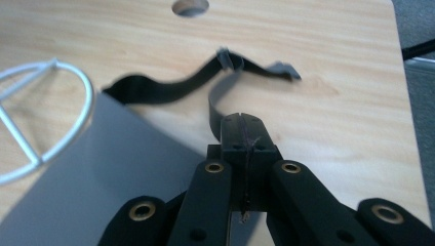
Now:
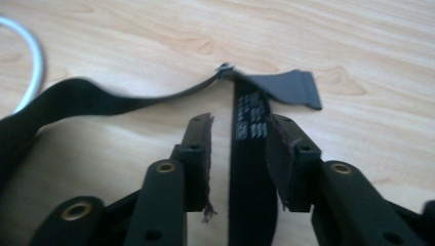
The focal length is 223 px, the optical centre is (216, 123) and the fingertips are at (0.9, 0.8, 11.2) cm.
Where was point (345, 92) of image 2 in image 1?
[322, 94]
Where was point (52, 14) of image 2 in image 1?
[97, 58]
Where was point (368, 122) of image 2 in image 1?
[342, 114]
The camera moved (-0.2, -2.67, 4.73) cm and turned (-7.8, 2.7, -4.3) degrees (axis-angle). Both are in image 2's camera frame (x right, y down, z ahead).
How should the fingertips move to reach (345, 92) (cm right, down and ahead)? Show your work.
In image 1: (322, 94)
Lens distortion: small
With the camera's turn undone = (322, 94) rotated by (7.8, -2.7, 4.3) degrees = (315, 71)
Parallax in x = 315 - 345 = -30 px
Pixels from centre = 315 - 216 = 99 px
Depth = (focal length * move right - pixels from centre * move ahead) / parallax = (223 * (-0.2) - 99 * 4.73) / (-30) = (-44.6 - 468.27) / (-30) = -512.87 / (-30) = 17.1 cm
Right of the camera = (x - centre x) * depth / focal length = (345 - 216) * 17.1 / 223 = 9.9 cm
Down from the camera = (y - centre y) * depth / focal length = (92 - 123) * 17.1 / 223 = -2.4 cm
From the fingertips = (right, down, depth) - fingertips = (9.9, -2.4, 17.1) - (0.9, 0.8, 11.2) = (9.0, -3.2, 5.9) cm
Between the fingers? no
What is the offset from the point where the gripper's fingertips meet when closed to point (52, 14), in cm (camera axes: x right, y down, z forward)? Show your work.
In image 1: (97, 58)
Lens distortion: small
With the camera's turn undone = (97, 58) rotated by (7.8, -2.7, 4.3) degrees = (83, 11)
Parallax in x = 83 - 52 = 31 px
Pixels from centre = 83 - 216 = -133 px
Depth = (focal length * move right - pixels from centre * move ahead) / parallax = (223 * (-0.2) - (-133) * 4.73) / 31 = (-44.6 - (-629.09)) / 31 = 584.49 / 31 = 18.9 cm
Right of the camera = (x - centre x) * depth / focal length = (52 - 216) * 18.9 / 223 = -13.9 cm
Down from the camera = (y - centre y) * depth / focal length = (14 - 123) * 18.9 / 223 = -9.2 cm
From the fingertips = (right, down, depth) - fingertips = (-13.9, -9.2, 18.9) - (0.9, 0.8, 11.2) = (-14.8, -10.0, 7.7) cm
Between the fingers? no
